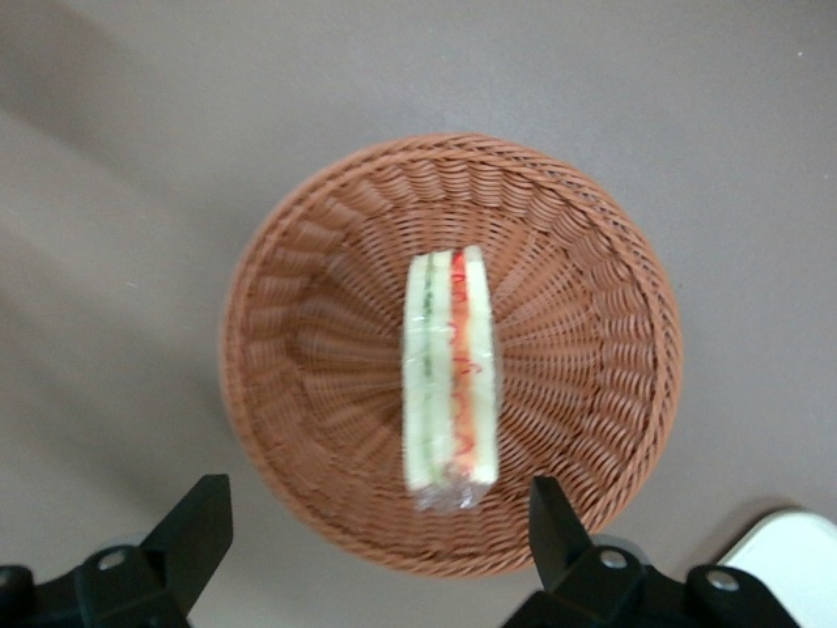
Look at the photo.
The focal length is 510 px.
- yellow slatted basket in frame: False.
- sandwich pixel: (x=447, y=373)
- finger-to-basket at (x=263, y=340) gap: 9 inches.
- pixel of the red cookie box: No red cookie box visible.
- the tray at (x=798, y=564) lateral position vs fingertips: 12 inches right.
